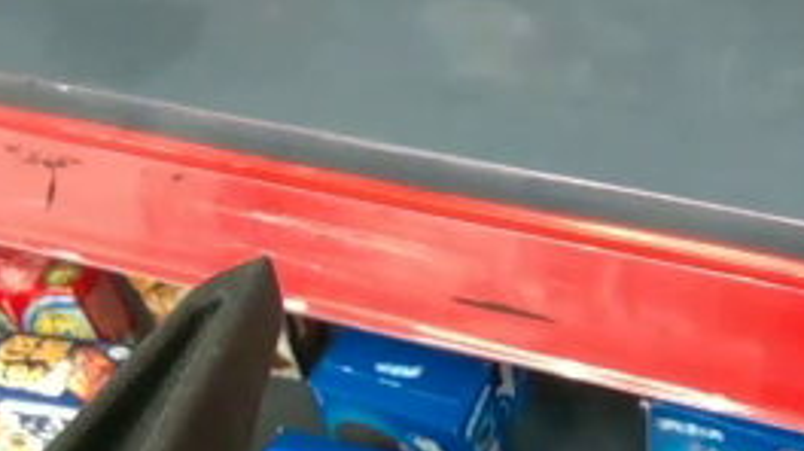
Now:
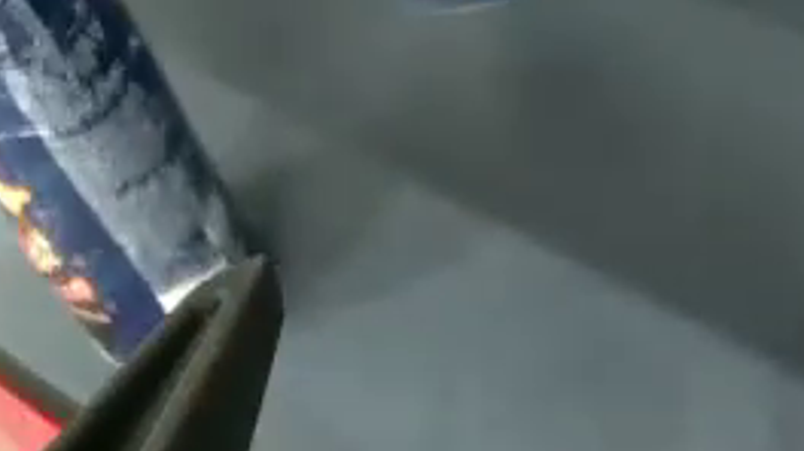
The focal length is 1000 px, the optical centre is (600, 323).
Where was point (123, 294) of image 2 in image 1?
out of view
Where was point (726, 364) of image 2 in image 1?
out of view
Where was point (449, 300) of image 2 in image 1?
out of view
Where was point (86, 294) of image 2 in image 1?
out of view
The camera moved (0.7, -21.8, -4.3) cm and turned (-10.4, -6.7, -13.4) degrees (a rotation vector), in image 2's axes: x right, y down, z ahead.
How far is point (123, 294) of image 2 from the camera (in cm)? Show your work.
Same point in image 1: out of view, so can't triangulate
Estimated depth ≈ 30.2 cm
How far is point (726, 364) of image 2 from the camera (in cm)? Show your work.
Same point in image 1: out of view, so can't triangulate
Estimated depth ≈ 34.7 cm
